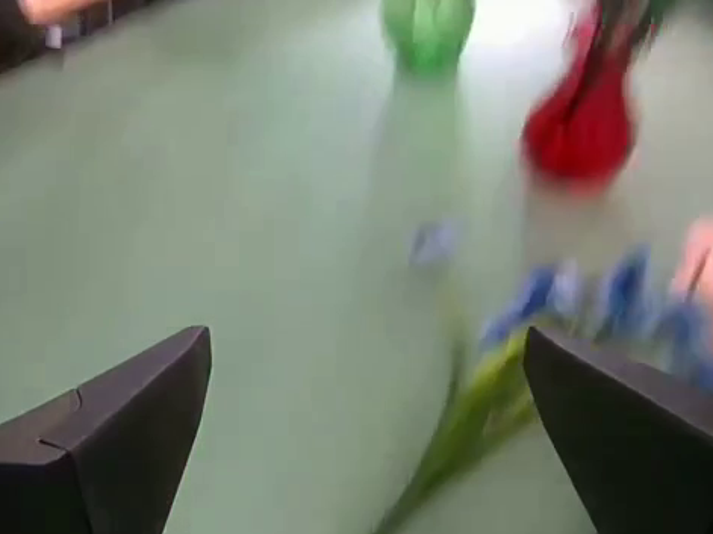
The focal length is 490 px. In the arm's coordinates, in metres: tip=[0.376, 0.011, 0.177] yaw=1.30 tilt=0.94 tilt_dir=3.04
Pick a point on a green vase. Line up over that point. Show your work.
Green vase: at (424, 23)
Going straight down, the gripper lands at: (430, 478)
Gap right in the image ≈ 0.030 m
Gap up in the image ≈ 0.300 m
Image right, in the arm's axes = (cos(yaw), sin(yaw)) = (cos(1.30), sin(1.30)) = (0.267, 0.964)
Image up, in the arm's axes = (-sin(yaw), cos(yaw)) = (-0.964, 0.267)
Move = gap right · image right + gap up · image up = 0.030 · (0.267, 0.964) + 0.300 · (-0.964, 0.267) = (-0.281, 0.109) m
Goal = tip + move = (0.376, 0.011) + (-0.281, 0.109) = (0.095, 0.120) m
Length of the move = √((-0.281)² + 0.109²) = 0.301 m
Already lined up (within 0.02 m)? 0.301 ≥ 0.02, so no
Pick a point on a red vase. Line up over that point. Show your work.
Red vase: at (580, 130)
Going straight down, the gripper lands at: (430, 478)
Gap right in the image ≈ 0.107 m
Gap up in the image ≈ 0.178 m
Image right, in the arm's axes = (cos(yaw), sin(yaw)) = (cos(1.30), sin(1.30)) = (0.267, 0.964)
Image up, in the arm's axes = (-sin(yaw), cos(yaw)) = (-0.964, 0.267)
Move = gap right · image right + gap up · image up = 0.107 · (0.267, 0.964) + 0.178 · (-0.964, 0.267) = (-0.143, 0.151) m
Goal = tip + move = (0.376, 0.011) + (-0.143, 0.151) = (0.233, 0.162) m
Length of the move = √((-0.143)² + 0.151²) = 0.208 m
Already lined up (within 0.02 m)? 0.208 ≥ 0.02, so no
